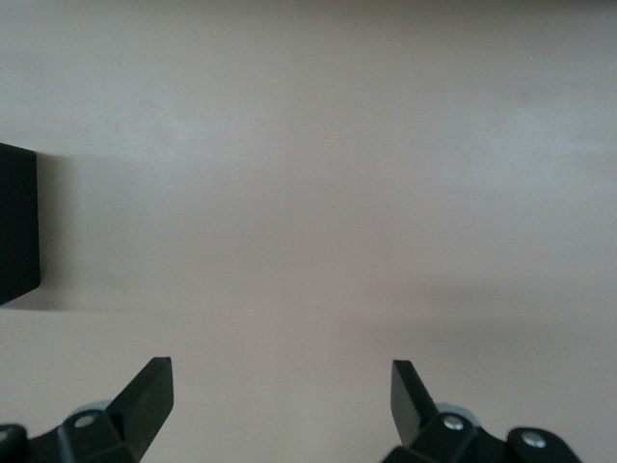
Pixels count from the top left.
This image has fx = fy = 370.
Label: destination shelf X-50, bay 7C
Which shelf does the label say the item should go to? Shelf X-50
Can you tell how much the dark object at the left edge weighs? No, I can't tell its weight from a photo.
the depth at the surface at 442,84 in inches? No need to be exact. Around 22 inches.
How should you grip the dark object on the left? Gently, by its opposite flat sides.
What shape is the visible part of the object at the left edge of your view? It's boxy, with straight edges and flat sides.
